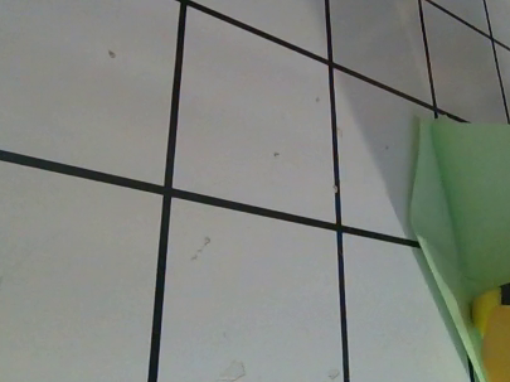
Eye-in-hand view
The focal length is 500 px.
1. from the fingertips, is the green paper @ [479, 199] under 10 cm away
no
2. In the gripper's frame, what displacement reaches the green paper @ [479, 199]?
right: 15.0 cm, down: 9.0 cm, forward: 18.9 cm
